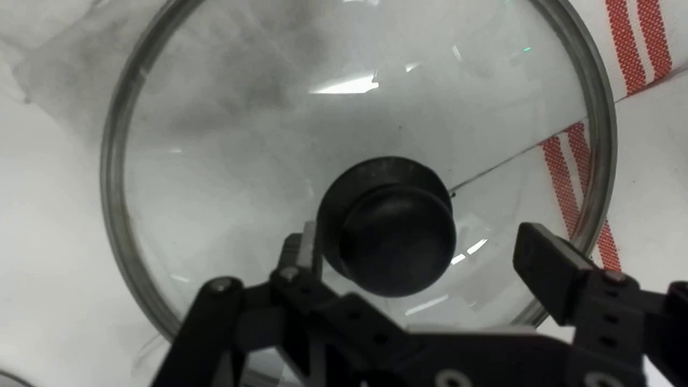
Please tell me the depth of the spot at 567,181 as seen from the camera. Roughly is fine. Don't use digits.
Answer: nine inches
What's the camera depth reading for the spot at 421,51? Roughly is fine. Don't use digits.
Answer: seven inches
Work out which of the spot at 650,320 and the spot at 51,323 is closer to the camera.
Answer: the spot at 650,320
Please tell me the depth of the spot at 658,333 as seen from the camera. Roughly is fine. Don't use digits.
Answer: four inches
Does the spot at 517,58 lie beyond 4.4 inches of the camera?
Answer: yes
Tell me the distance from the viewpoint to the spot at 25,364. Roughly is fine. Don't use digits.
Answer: eight inches
